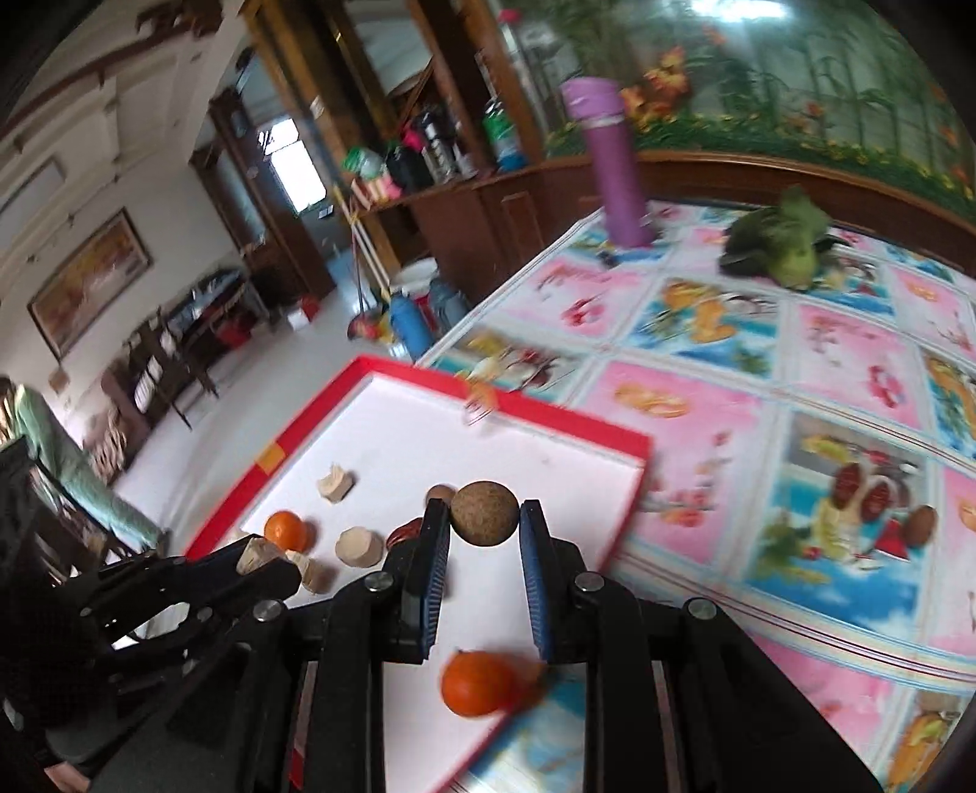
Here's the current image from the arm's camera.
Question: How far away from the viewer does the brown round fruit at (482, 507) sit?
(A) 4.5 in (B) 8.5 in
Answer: A

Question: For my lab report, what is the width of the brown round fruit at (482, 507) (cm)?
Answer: 2.2 cm.

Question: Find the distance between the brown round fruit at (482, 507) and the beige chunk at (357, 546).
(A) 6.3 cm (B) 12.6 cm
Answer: B

